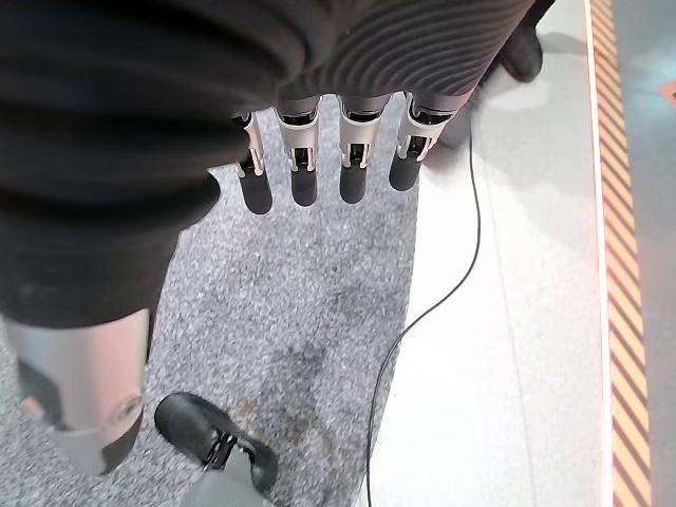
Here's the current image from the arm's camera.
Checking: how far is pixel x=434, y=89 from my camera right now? About 10.9 cm
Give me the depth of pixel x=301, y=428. About 51.2 cm
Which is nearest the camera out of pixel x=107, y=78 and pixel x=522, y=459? Pixel x=107, y=78
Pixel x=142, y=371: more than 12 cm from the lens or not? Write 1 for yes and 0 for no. 0
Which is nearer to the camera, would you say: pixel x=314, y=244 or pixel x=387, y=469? Pixel x=387, y=469
